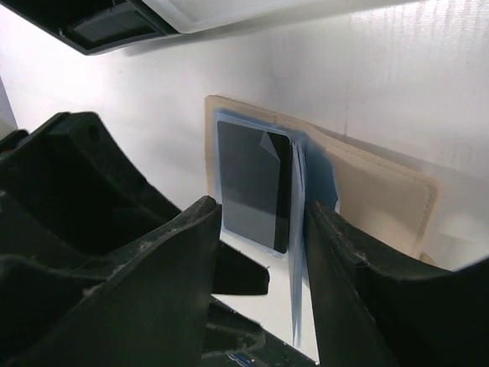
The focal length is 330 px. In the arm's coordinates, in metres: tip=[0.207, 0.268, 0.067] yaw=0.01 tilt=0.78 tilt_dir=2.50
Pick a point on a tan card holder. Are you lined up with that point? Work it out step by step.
Tan card holder: pixel (388, 199)
Spot straight below the gripper: (308, 173)
Offset right in the image ≈ 0.040 m
Offset up in the image ≈ -0.008 m
Image right, in the arm's axes = (cos(yaw), sin(yaw)) = (cos(0.01), sin(0.01)) = (1.000, 0.010)
Image up, in the arm's axes = (-sin(yaw), cos(yaw)) = (-0.010, 1.000)
Move = offset right · image right + offset up · image up = 0.040 · (1.000, 0.010) + (-0.008) · (-0.010, 1.000) = (0.040, -0.008) m
New position = tip + move = (0.207, 0.268) + (0.040, -0.008) = (0.247, 0.260) m
Length of the move = √(0.040² + (-0.008)²) = 0.041 m
Lined up (within 0.02 m)? 0.041 ≥ 0.02, so no
